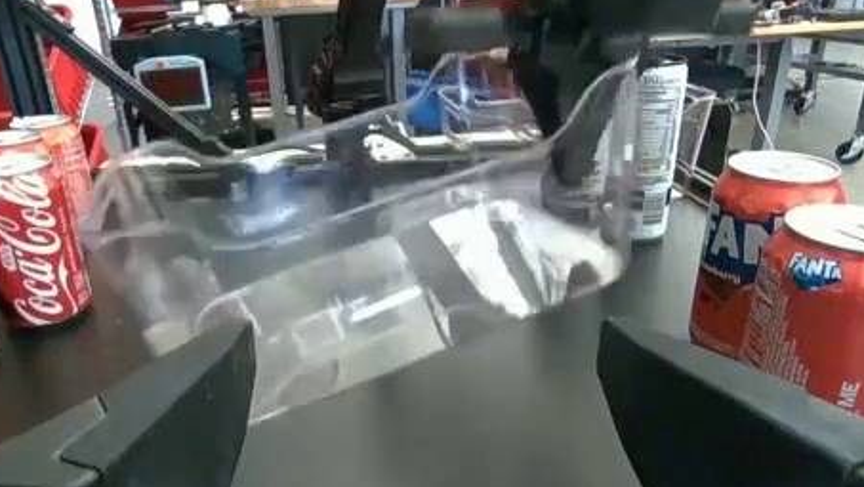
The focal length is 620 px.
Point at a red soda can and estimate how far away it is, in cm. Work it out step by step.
Location: (21, 216)
Endpoints: (3, 155), (56, 322)
Size in pixels = sqrt((56 - 3)**2 + (322 - 155)**2) = 175 px
True size ~ 12.9 cm
Depth = focal length * true size / size in pixels = 620 * 12.9 / 175 = 45.7 cm
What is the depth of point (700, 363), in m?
0.085
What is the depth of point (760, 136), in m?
2.745
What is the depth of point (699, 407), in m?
0.079
